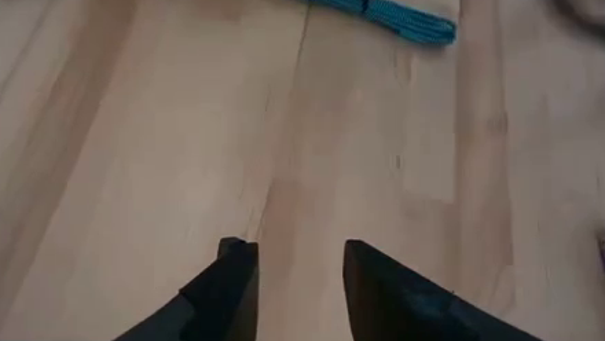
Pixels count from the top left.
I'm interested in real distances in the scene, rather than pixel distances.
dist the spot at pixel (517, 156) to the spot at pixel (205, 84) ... 25.2 centimeters
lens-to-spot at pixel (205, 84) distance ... 28.4 centimeters
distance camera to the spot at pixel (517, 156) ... 36.8 centimeters
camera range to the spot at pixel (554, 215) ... 35.9 centimeters
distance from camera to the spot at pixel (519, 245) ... 33.2 centimeters
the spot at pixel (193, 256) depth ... 23.9 centimeters
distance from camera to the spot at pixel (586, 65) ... 45.6 centimeters
